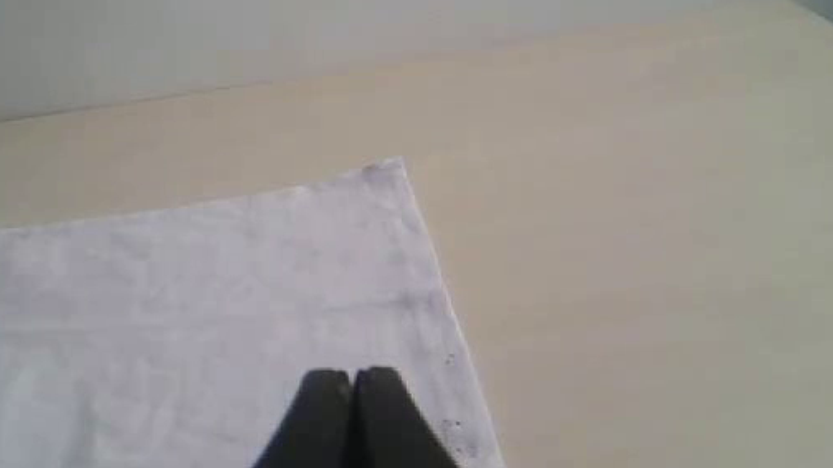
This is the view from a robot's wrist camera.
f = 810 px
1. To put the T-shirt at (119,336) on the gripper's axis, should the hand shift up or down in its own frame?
down
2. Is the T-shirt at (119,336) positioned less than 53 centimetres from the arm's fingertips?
yes
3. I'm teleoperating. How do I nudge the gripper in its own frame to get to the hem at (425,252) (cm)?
right by 4.6, down by 10.7 and forward by 30.9
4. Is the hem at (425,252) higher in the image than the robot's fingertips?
yes
